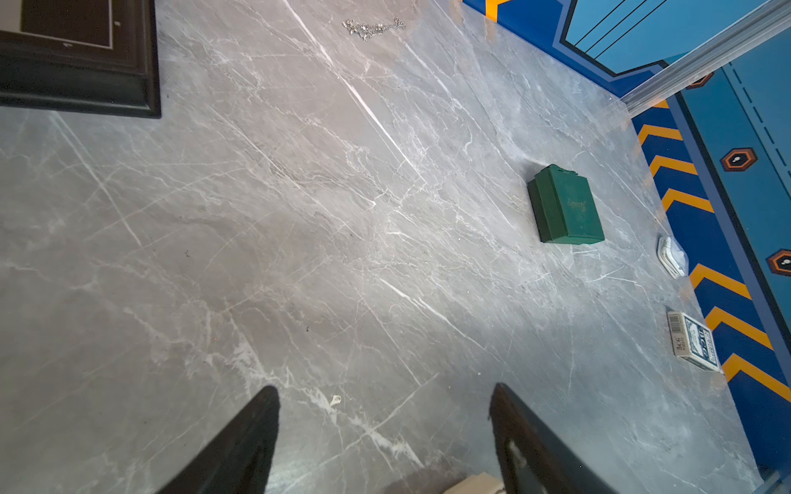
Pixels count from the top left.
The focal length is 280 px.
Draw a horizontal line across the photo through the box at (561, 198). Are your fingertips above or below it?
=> Below.
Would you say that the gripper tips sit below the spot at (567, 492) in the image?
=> No.
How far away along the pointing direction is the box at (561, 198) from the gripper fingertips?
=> About 26.4 cm.
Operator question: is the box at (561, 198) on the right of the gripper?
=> yes
